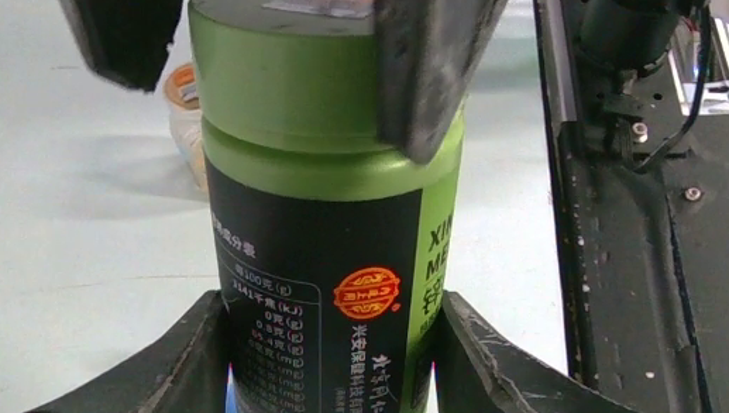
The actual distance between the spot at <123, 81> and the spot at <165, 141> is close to 37.4cm.
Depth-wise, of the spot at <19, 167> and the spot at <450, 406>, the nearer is the spot at <450, 406>.
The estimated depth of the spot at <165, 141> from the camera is 45.8cm.
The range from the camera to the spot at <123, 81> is 10.1cm.
